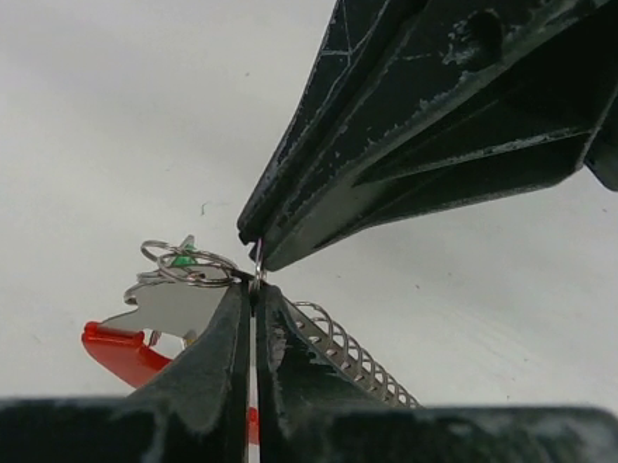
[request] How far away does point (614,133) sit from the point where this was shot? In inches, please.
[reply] The depth is 4.5 in.
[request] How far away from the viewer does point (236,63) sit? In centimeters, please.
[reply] It's about 41.3 cm away.
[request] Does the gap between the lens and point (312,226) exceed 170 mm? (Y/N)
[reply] N.
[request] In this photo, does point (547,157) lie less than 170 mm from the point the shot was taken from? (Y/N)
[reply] Y.
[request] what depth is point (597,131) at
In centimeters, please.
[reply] It's roughly 11.2 cm from the lens.
